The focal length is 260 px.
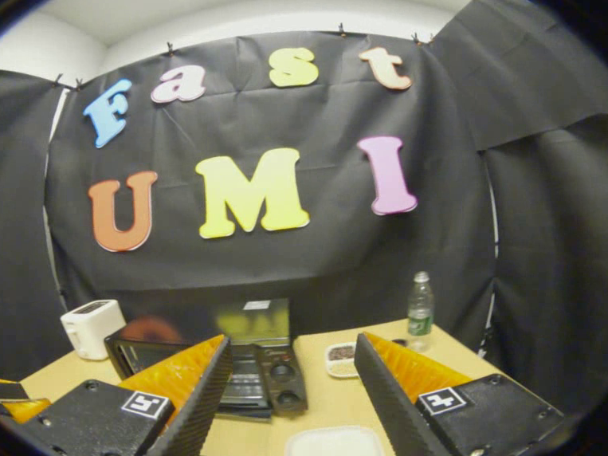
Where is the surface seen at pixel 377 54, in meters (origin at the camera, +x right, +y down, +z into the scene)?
(0.348, -0.888, 0.852)

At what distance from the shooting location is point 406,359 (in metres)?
0.11

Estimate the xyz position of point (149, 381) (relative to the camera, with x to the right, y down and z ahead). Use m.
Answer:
(-0.066, 0.076, 0.076)

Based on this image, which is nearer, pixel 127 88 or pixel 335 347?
pixel 335 347

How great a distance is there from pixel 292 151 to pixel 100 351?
3.317 ft

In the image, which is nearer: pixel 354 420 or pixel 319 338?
pixel 354 420

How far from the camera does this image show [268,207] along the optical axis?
2.627 feet

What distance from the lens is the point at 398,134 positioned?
82.0cm

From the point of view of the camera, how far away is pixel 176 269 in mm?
757

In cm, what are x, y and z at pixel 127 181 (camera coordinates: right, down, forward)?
(-63.7, -20.2, 74.7)

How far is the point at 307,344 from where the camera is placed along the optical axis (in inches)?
25.51

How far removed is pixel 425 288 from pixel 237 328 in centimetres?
41.4

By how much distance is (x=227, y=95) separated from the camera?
82.1 cm

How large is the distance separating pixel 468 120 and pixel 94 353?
171.5 cm

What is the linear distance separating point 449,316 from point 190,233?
99.0 centimetres

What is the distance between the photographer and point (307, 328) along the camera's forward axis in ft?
2.53

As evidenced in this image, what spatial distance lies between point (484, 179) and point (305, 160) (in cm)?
71.3

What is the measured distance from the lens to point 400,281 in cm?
79.6

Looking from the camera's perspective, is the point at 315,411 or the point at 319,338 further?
the point at 319,338

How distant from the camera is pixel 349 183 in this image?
0.81 m

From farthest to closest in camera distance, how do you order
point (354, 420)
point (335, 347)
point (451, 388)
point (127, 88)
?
point (127, 88) → point (335, 347) → point (354, 420) → point (451, 388)

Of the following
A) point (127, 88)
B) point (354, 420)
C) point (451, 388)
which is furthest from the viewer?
point (127, 88)

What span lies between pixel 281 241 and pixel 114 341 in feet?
1.88
